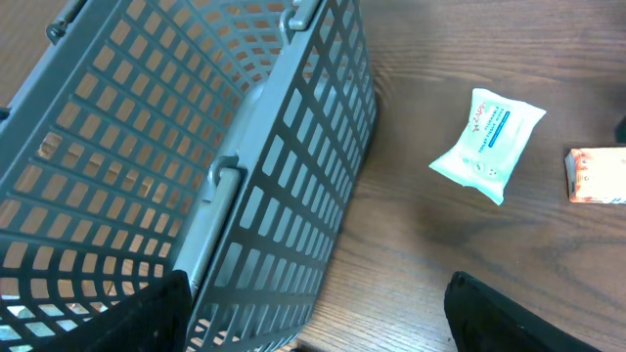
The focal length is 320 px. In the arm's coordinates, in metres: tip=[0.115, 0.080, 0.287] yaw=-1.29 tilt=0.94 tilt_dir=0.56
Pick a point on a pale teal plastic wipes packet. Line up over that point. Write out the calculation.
Pale teal plastic wipes packet: pixel (479, 161)
Going straight down, the gripper lands at: (410, 314)
Error right in the picture ≈ 0.099 m
Error up in the picture ≈ 0.161 m
Picture right, in the arm's axes = (cos(yaw), sin(yaw)) = (cos(-1.29), sin(-1.29)) = (0.277, -0.961)
Picture up, in the arm's axes = (-sin(yaw), cos(yaw)) = (0.961, 0.277)
Move = error right × picture right + error up × picture up = 0.099 × (0.277, -0.961) + 0.161 × (0.961, 0.277) = (0.182, -0.051) m
Goal = tip + move = (0.115, 0.080) + (0.182, -0.051) = (0.297, 0.029) m
Length of the move = √(0.182² + (-0.051)²) = 0.189 m
Lined up before moving (within 0.02 m)? 0.189 ≥ 0.02, so no
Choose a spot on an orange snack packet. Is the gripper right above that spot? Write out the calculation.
Orange snack packet: pixel (594, 164)
Going straight down, the gripper lands at: (410, 314)
Error right in the picture ≈ 0.200 m
Error up in the picture ≈ 0.136 m
Picture right, in the arm's axes = (cos(yaw), sin(yaw)) = (cos(-1.29), sin(-1.29)) = (0.277, -0.961)
Picture up, in the arm's axes = (-sin(yaw), cos(yaw)) = (0.961, 0.277)
Move = error right × picture right + error up × picture up = 0.200 × (0.277, -0.961) + 0.136 × (0.961, 0.277) = (0.186, -0.155) m
Goal = tip + move = (0.115, 0.080) + (0.186, -0.155) = (0.301, -0.075) m
Length of the move = √(0.186² + (-0.155)²) = 0.242 m
Lined up (within 0.02 m)? 0.242 ≥ 0.02, so no
